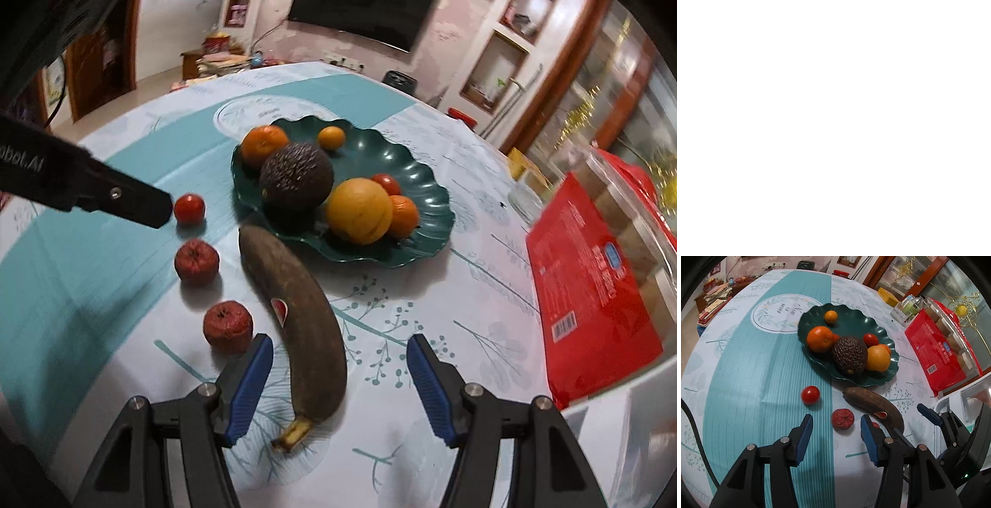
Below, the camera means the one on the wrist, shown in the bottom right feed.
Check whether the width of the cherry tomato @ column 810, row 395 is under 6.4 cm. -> yep
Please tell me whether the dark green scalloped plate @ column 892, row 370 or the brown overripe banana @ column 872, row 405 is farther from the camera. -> My answer is the dark green scalloped plate.
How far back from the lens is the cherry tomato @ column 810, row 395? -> Roughly 16.0 cm.
